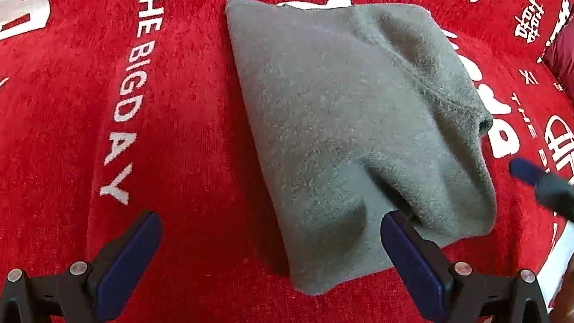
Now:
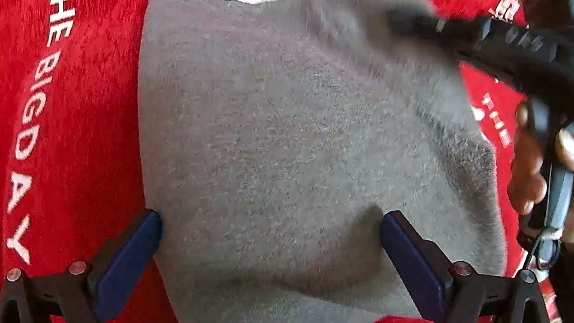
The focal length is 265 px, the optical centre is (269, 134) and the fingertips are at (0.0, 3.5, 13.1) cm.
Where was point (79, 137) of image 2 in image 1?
[187, 102]
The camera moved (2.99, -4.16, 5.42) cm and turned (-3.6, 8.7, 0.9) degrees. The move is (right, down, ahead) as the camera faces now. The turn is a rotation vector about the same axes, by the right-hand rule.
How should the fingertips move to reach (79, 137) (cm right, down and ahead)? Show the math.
Same point in image 1: (187, 102)
Lens distortion: too large to triangulate
Depth: about 15.4 cm
Right of the camera: about -13.6 cm
Down from the camera: about 0.2 cm
Offset = (right, down, depth) - fingertips = (-13.6, 0.2, 15.4) - (0.0, 3.5, 13.1) = (-13.6, -3.3, 2.3) cm
If I closed now, would that point be between the fingertips? no
